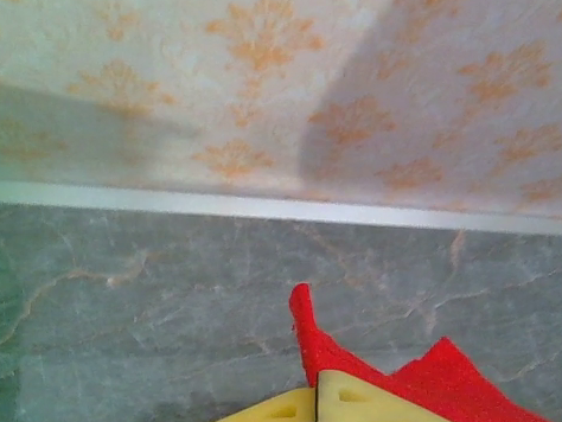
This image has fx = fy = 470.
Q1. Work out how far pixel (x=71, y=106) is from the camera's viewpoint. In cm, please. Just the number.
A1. 28.1

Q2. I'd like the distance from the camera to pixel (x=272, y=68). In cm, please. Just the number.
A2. 25.7

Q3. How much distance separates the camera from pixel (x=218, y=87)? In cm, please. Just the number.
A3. 27.0

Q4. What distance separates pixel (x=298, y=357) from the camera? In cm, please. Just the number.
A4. 33.7

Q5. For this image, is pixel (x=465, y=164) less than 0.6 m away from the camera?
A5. yes

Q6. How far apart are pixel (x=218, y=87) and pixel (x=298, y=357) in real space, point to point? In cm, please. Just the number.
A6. 19.5

